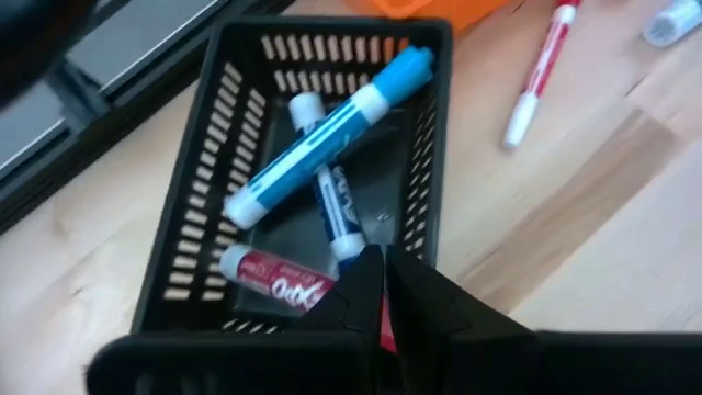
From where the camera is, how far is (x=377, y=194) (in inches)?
7.53

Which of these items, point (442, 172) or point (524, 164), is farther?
point (524, 164)

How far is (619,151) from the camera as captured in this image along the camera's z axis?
18.2 centimetres

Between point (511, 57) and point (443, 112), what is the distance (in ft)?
0.312

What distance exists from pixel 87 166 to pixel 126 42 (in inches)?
3.51

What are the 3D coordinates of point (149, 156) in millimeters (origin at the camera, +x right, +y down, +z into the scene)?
(-126, -28, 218)

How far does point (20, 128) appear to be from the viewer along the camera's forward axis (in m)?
0.224

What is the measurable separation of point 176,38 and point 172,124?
52mm

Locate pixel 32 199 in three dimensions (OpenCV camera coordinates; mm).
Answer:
(-196, -1, 214)

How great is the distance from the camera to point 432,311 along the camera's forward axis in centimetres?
6.7

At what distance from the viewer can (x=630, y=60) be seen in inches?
7.65

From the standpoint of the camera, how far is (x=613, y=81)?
0.632 ft

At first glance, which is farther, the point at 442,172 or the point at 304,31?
the point at 304,31

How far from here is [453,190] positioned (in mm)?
189

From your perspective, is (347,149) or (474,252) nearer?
(474,252)

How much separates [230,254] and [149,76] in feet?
0.411

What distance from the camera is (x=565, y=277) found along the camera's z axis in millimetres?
170

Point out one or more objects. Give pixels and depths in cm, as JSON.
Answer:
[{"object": "black slotted bin", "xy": [208, 237], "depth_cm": 16.9}, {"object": "red marker", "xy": [278, 282], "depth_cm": 15.5}]
